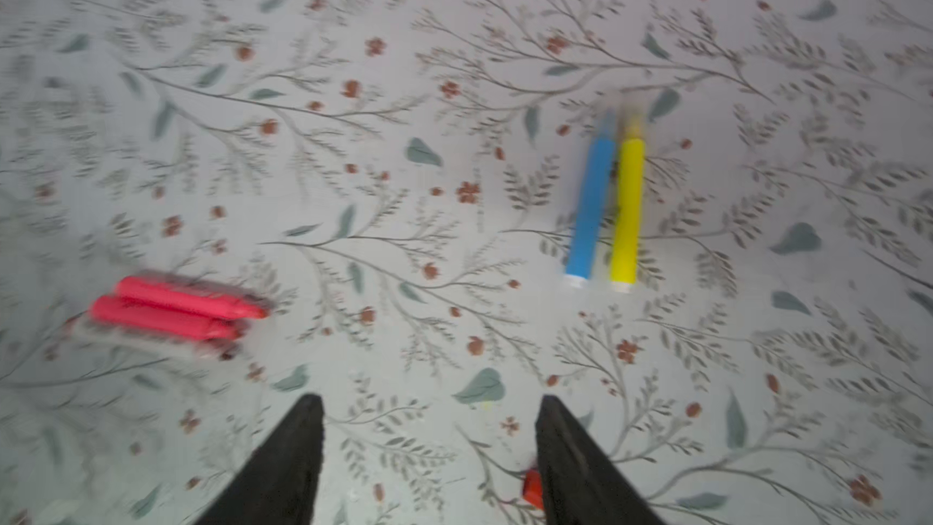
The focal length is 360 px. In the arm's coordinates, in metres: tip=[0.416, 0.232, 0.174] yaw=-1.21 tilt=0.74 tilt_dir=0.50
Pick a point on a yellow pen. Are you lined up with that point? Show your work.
Yellow pen: at (633, 146)
Spot straight below the gripper: (455, 353)
Error right in the image ≈ 0.126 m
Error up in the image ≈ 0.128 m
Image right, in the arm's axes = (cos(yaw), sin(yaw)) = (cos(-1.21), sin(-1.21)) = (0.353, -0.936)
Image up, in the arm's axes = (-sin(yaw), cos(yaw)) = (0.936, 0.353)
Move = error right * image right + error up * image up = 0.126 * (0.353, -0.936) + 0.128 * (0.936, 0.353) = (0.164, -0.073) m
Goal = tip + move = (0.416, 0.232) + (0.164, -0.073) = (0.580, 0.159) m
Distance to move = sqrt(0.164^2 + (-0.073)^2) = 0.180 m
Lined up (within 0.02 m)? 0.180 >= 0.02, so no
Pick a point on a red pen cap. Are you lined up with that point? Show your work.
Red pen cap: at (193, 300)
Spot straight below the gripper: (455, 353)
Error right in the image ≈ -0.185 m
Error up in the image ≈ 0.034 m
Image right, in the arm's axes = (cos(yaw), sin(yaw)) = (cos(-1.21), sin(-1.21)) = (0.353, -0.936)
Image up, in the arm's axes = (-sin(yaw), cos(yaw)) = (0.936, 0.353)
Move = error right * image right + error up * image up = -0.185 * (0.353, -0.936) + 0.034 * (0.936, 0.353) = (-0.033, 0.185) m
Goal = tip + move = (0.416, 0.232) + (-0.033, 0.185) = (0.383, 0.417) m
Distance to move = sqrt((-0.033)^2 + 0.185^2) = 0.188 m
Lined up (within 0.02 m)? 0.188 >= 0.02, so no
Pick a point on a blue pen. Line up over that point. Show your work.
Blue pen: at (601, 153)
Spot straight below the gripper: (455, 353)
Error right in the image ≈ 0.106 m
Error up in the image ≈ 0.125 m
Image right, in the arm's axes = (cos(yaw), sin(yaw)) = (cos(-1.21), sin(-1.21)) = (0.353, -0.936)
Image up, in the arm's axes = (-sin(yaw), cos(yaw)) = (0.936, 0.353)
Move = error right * image right + error up * image up = 0.106 * (0.353, -0.936) + 0.125 * (0.936, 0.353) = (0.154, -0.055) m
Goal = tip + move = (0.416, 0.232) + (0.154, -0.055) = (0.570, 0.177) m
Distance to move = sqrt(0.154^2 + (-0.055)^2) = 0.164 m
Lined up already (within 0.02 m)? 0.164 >= 0.02, so no
